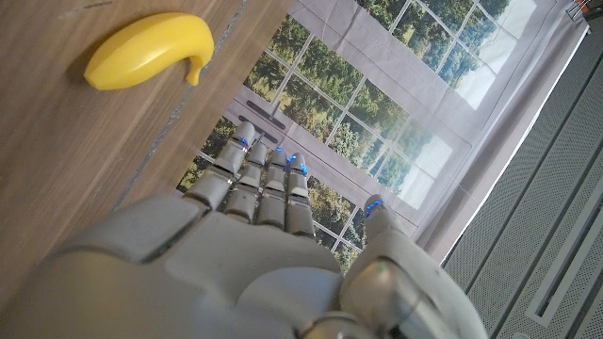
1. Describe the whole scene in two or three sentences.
A grey robot hand reaches out over a brown wooden surface, with a curved yellow banana lying to its upper left. Beyond the fingers is a printed sheet showing large windows with green trees outside. A grey panel with many small holes runs along the right side.
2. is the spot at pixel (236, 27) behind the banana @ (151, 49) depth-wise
Yes
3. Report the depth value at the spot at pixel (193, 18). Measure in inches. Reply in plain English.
8.3 in, roughly.
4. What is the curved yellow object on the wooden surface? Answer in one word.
Banana
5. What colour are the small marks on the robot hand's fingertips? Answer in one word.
Blue
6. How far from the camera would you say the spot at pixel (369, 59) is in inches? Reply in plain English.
I'd say 26.0 in.
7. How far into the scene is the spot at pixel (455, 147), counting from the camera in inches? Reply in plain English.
That's 29.2 in.
